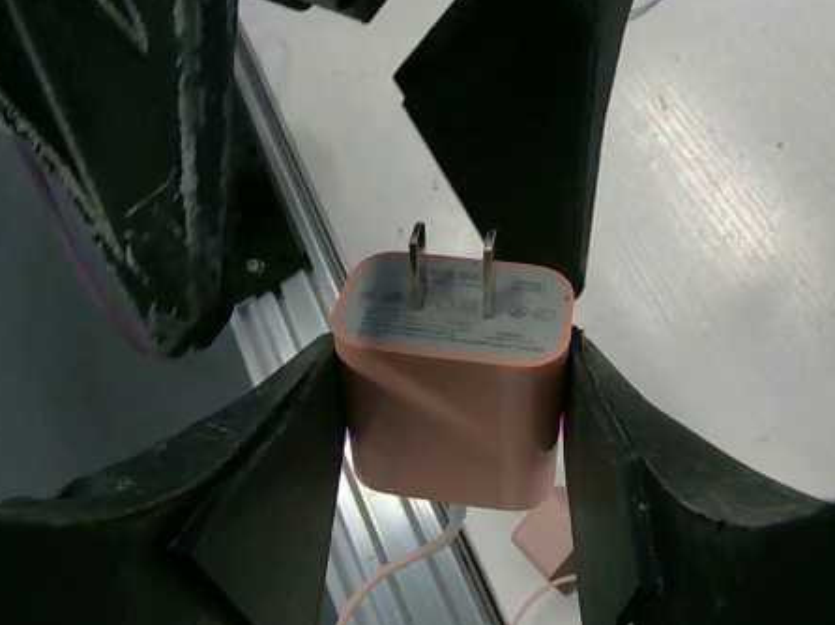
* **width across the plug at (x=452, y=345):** 4 cm.
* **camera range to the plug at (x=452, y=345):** 12 cm.
